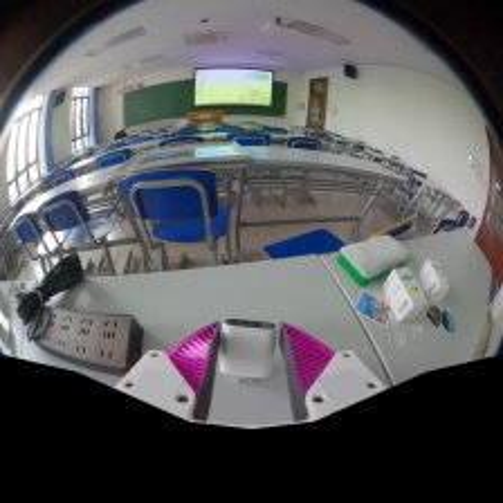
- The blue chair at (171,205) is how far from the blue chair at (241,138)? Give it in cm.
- 114.7 cm
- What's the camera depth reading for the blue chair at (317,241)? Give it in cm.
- 92.8 cm
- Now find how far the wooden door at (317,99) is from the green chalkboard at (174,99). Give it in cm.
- 457.7 cm
